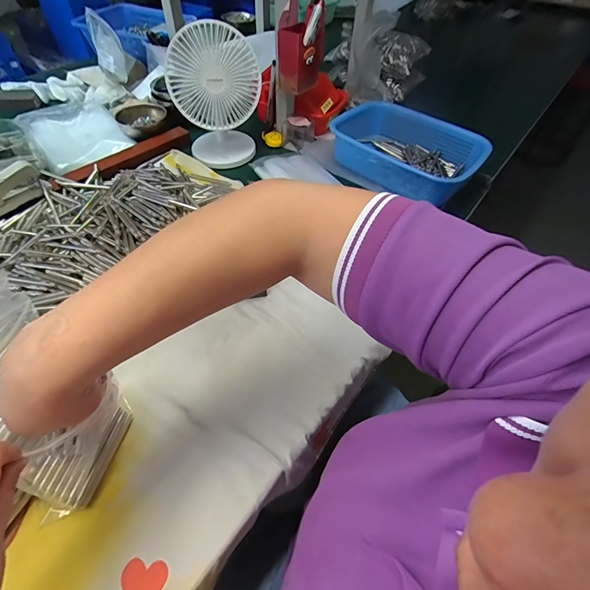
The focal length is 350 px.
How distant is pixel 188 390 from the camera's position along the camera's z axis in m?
0.42

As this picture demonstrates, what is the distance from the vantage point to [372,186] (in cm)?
69.9

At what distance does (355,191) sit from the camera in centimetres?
23.7

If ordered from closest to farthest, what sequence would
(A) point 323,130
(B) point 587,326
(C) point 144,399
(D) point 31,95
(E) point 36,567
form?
(B) point 587,326, (E) point 36,567, (C) point 144,399, (A) point 323,130, (D) point 31,95

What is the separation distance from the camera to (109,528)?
0.34 metres

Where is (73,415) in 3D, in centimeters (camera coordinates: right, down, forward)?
(-16.3, 8.8, 25.3)

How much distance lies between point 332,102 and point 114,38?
595 mm

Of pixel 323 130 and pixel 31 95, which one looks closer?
pixel 323 130

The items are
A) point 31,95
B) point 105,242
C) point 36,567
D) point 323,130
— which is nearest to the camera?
point 36,567

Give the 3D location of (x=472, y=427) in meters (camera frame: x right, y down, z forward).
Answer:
(0.105, 0.079, 0.205)

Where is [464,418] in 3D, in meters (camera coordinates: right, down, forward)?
(0.103, 0.075, 0.210)

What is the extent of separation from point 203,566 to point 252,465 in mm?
93

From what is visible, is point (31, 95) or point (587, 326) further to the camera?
point (31, 95)

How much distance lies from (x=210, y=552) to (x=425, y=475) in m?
0.23

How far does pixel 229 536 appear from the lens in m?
0.33

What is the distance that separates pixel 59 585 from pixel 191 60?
751mm

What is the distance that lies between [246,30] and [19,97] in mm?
947

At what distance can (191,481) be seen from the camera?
1.188 ft

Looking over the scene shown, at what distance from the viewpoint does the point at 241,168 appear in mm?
709

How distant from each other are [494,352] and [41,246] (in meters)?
0.64

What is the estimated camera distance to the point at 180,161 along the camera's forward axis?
74.8cm

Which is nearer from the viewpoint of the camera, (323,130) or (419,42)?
(323,130)

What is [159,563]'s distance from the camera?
31.8 centimetres
